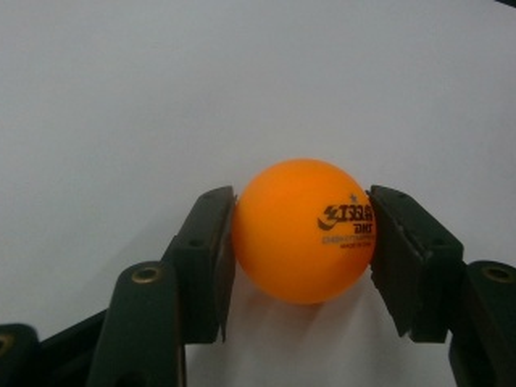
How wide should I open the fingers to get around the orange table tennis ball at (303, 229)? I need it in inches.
Roughly 1.3in.
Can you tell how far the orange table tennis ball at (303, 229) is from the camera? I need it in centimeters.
Roughly 7.1cm.
